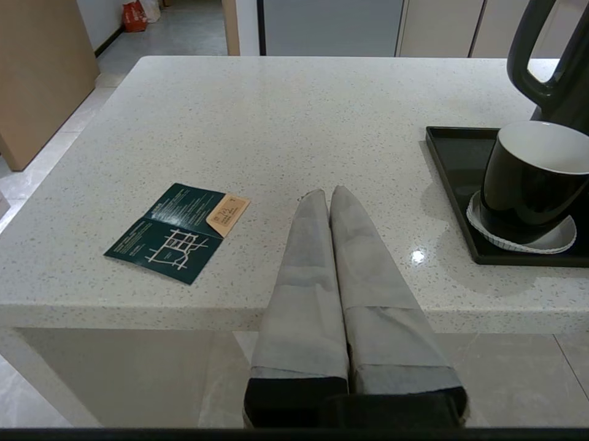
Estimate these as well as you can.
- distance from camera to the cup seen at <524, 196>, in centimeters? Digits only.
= 35.1
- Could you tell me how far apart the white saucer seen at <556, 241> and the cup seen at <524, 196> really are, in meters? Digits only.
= 0.075
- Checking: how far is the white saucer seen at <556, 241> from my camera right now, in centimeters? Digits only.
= 38.5
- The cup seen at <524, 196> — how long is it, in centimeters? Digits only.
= 12.0
